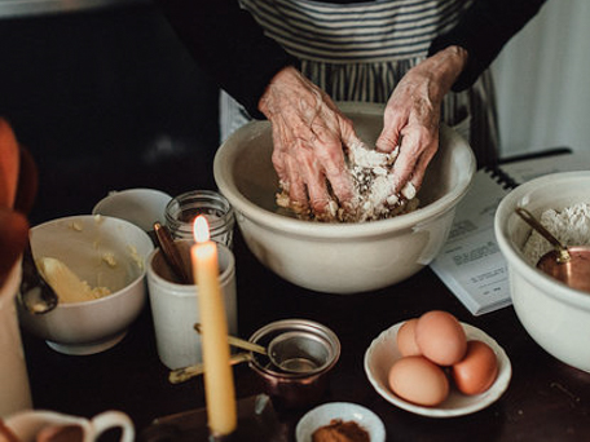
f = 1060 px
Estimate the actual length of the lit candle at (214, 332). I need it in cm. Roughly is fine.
Maybe 18 centimeters.
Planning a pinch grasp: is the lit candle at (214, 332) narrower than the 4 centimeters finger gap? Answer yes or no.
Yes.
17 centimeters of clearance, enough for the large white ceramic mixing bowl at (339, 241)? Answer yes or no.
No.
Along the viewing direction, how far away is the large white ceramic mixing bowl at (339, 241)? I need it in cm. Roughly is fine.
It's roughly 104 centimeters from the lens.
